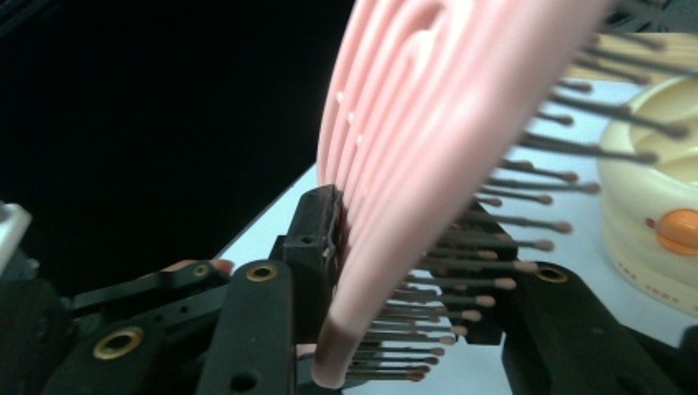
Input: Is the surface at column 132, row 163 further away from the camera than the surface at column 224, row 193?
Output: no
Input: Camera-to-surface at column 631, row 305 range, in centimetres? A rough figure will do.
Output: 21 cm
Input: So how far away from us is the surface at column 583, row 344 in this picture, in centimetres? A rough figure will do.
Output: 5 cm
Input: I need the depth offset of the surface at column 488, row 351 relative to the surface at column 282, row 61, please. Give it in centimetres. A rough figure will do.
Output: -83 cm
